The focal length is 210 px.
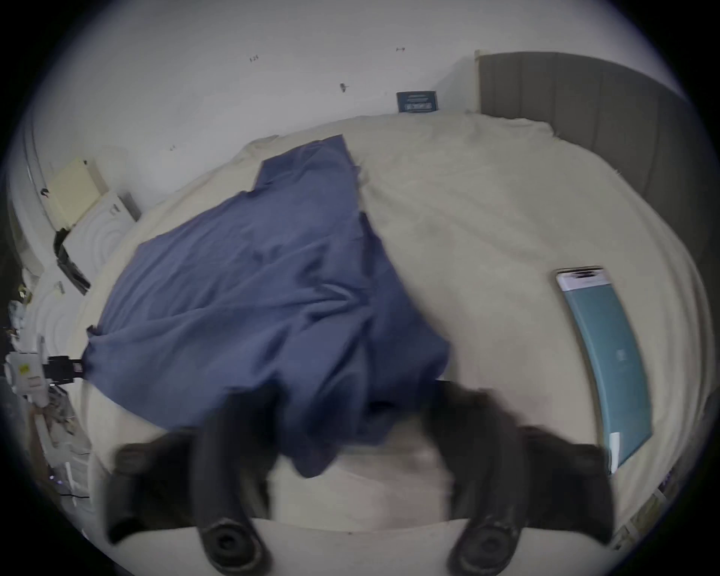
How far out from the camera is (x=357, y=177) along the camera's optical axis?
26.2 cm

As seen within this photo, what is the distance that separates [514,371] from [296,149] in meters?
0.38

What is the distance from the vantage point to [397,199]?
0.21 metres

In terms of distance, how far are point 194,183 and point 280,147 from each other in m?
0.46

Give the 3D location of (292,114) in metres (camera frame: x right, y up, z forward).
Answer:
(-0.299, 0.772, 0.711)

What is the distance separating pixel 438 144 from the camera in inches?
11.86

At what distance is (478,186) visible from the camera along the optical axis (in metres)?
0.21

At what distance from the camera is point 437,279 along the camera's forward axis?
147mm

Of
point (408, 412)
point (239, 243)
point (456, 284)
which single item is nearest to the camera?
point (408, 412)

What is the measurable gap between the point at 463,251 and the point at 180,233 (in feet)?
1.53

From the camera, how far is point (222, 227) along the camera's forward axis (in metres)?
0.27

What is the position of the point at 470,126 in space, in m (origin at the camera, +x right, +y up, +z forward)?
(0.270, 0.397, 0.377)

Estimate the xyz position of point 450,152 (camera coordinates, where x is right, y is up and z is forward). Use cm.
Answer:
(14.2, 21.1, 27.0)

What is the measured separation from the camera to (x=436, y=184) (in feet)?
0.72

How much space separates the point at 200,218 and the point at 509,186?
0.50 meters

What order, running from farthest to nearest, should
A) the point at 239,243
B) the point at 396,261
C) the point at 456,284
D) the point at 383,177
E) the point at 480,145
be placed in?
the point at 480,145, the point at 383,177, the point at 239,243, the point at 396,261, the point at 456,284

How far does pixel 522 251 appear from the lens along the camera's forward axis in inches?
5.75

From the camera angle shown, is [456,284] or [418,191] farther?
[418,191]

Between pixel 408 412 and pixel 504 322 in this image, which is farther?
pixel 504 322

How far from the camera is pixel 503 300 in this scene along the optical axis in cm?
12.7

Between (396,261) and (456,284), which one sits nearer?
(456,284)

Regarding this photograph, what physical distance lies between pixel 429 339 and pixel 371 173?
0.788ft

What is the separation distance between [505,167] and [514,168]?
0.048 ft
